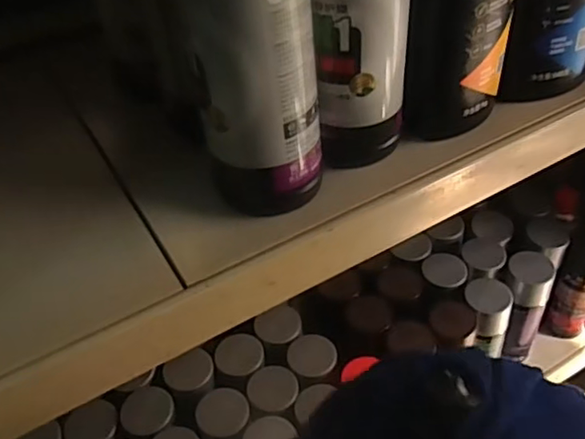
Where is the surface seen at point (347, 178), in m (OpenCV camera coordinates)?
(0.043, -0.032, 0.464)

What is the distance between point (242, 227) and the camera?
0.436 m

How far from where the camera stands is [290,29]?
0.360m

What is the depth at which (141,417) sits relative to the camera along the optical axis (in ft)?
2.285

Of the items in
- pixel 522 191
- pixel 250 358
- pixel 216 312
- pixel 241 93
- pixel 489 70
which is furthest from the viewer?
pixel 522 191

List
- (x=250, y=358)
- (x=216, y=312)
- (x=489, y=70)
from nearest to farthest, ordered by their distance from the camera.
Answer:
(x=216, y=312)
(x=489, y=70)
(x=250, y=358)

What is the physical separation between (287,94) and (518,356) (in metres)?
0.706

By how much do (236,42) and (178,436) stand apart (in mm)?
491

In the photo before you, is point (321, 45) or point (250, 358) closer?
point (321, 45)

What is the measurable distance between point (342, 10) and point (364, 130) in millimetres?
103

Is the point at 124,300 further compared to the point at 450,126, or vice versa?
the point at 450,126

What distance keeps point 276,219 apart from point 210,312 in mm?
84

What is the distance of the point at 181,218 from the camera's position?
1.451 feet

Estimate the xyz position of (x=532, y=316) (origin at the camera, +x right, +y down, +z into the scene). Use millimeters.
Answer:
(351, 142, 870)

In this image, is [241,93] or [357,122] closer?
[241,93]

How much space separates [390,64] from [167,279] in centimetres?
22.1

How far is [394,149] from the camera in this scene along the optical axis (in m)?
0.480

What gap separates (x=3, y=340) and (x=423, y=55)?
1.149ft

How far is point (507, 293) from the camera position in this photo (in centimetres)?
79.5

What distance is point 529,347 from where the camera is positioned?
905 mm

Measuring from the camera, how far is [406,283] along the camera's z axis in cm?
81.2

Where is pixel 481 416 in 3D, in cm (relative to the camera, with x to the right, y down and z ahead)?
(6.6, 6.8, 20.7)

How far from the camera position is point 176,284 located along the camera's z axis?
15.61 inches
